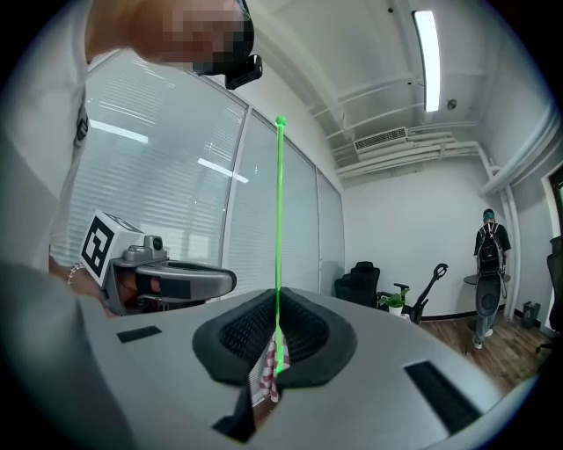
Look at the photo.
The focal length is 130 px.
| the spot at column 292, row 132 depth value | 1.35 m. |
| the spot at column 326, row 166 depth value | 2.00 m. |
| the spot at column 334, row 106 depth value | 1.58 m. |
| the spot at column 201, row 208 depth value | 0.59 m. |
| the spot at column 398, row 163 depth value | 1.69 m. |
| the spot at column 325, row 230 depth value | 1.60 m. |
